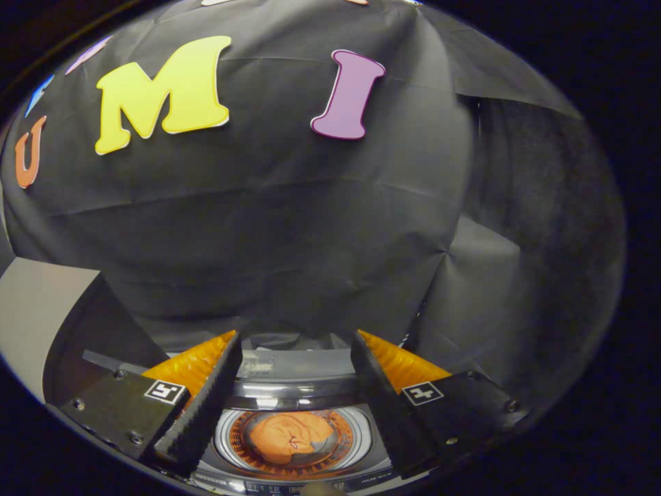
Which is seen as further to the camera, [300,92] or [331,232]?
[331,232]

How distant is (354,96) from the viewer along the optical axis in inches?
15.79

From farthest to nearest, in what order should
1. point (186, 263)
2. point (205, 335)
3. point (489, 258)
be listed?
point (205, 335) → point (186, 263) → point (489, 258)

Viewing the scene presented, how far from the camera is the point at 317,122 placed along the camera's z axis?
0.439 meters

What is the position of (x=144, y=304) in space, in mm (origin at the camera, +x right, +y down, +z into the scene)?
(-784, 282, 664)

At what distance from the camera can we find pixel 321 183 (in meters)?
0.561

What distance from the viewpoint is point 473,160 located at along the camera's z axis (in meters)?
0.434

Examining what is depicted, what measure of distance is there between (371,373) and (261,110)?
534mm

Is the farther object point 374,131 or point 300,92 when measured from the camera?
point 374,131

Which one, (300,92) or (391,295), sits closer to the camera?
(300,92)

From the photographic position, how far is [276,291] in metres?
0.813

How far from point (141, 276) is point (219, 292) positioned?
0.318 m

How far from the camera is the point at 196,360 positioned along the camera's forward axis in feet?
0.296

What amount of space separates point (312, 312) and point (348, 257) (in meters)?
0.337

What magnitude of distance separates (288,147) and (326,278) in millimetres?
512

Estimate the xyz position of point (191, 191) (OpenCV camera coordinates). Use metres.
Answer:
(-0.339, -0.163, 0.453)

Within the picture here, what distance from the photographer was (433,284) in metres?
0.624

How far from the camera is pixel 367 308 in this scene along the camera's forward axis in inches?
30.82

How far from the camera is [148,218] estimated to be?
0.449 metres

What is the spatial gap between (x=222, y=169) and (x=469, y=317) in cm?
77.4

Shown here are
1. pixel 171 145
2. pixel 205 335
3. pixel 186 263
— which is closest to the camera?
pixel 171 145

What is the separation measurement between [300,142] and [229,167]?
18.2 centimetres

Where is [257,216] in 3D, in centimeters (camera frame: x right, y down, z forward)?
(-19.6, -9.8, 57.2)
